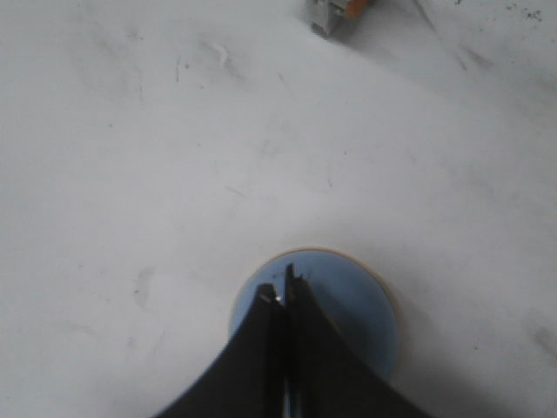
Of the blue dome @ <348, 304> and the point at <460, 275>, which sits deeper in the scene? Tell me briefly.
Answer: That's the point at <460, 275>.
How far does the camera sit from the point at <117, 64>? Measure in cm. Round it. Tell me briefly.
Answer: Depth: 20 cm.
At what distance from the camera does the point at <472, 219> appear? Measure in cm. Round it. Tell me briefly.
Answer: That's 17 cm.
Give me the range from the camera to the point at <121, 196>. Measure in cm. Round it. Tell me briefly.
Answer: Looks like 18 cm.
distance camera the point at <419, 160>
Measure in cm. Round it. Tell me briefly.
Answer: Roughly 18 cm.
